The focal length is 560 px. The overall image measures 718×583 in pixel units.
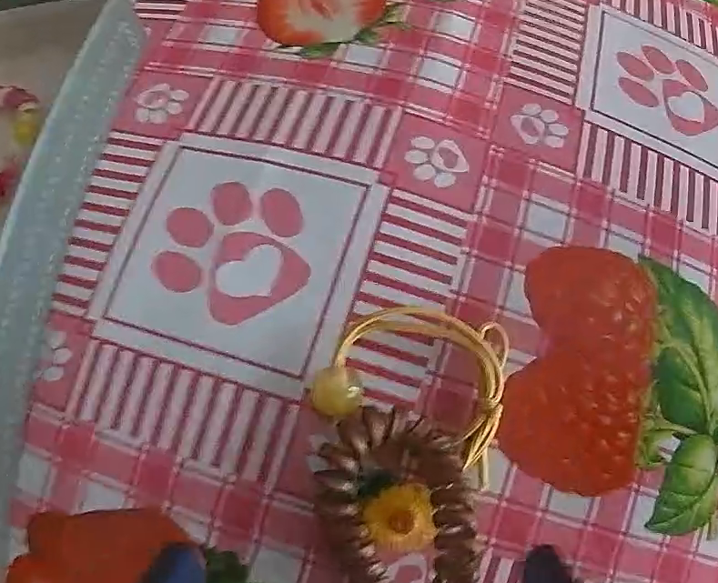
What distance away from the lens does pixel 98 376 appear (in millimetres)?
153

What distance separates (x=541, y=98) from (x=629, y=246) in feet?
0.199

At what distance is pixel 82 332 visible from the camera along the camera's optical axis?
157 millimetres

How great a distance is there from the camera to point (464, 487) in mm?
134

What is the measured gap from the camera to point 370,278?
16.2cm

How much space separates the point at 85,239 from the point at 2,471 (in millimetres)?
77

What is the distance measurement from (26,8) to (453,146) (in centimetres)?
16.9

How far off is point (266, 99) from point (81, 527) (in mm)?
149

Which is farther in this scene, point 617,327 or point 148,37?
point 148,37

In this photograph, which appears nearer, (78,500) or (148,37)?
(78,500)

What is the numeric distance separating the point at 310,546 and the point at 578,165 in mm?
146

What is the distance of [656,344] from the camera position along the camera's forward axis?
0.515 feet

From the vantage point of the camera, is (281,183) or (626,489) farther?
(281,183)

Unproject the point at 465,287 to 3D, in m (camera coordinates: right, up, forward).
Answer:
(0.031, 0.002, 0.162)

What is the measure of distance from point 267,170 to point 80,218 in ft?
0.211

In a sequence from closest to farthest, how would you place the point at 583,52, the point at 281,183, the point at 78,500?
the point at 78,500
the point at 281,183
the point at 583,52

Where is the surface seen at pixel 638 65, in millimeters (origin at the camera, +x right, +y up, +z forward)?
(110, 96, 194)

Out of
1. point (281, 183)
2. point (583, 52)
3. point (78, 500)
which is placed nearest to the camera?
point (78, 500)

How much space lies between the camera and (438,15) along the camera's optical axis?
19.7 centimetres

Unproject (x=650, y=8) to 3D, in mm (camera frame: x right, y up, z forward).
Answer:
(128, 135, 207)

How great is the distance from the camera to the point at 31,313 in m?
0.148

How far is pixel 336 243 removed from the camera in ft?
0.543

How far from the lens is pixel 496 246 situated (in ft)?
0.546
